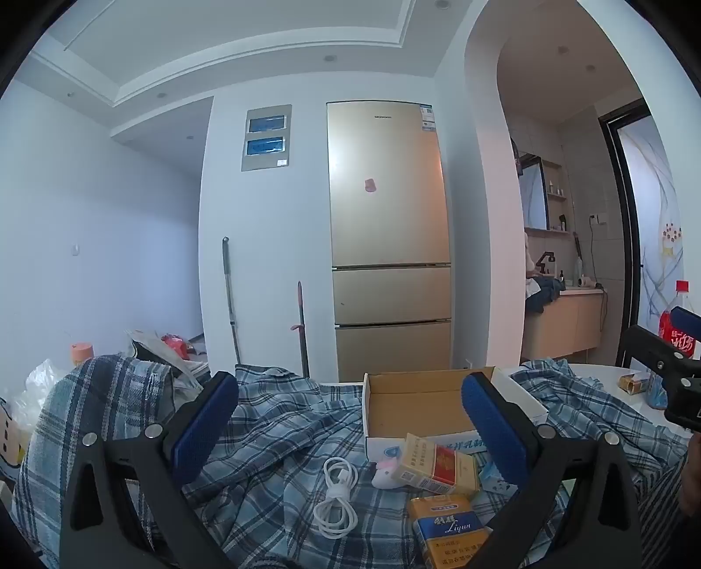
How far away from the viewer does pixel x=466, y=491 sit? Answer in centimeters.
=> Close to 18.6 centimeters.
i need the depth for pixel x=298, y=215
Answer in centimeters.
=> Estimated at 159.9 centimeters.
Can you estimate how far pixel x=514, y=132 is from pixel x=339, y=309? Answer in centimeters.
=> ~192.8 centimeters
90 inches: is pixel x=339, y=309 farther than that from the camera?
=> nope
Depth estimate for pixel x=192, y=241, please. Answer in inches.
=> Around 127.0 inches.
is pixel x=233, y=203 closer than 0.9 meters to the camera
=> nope
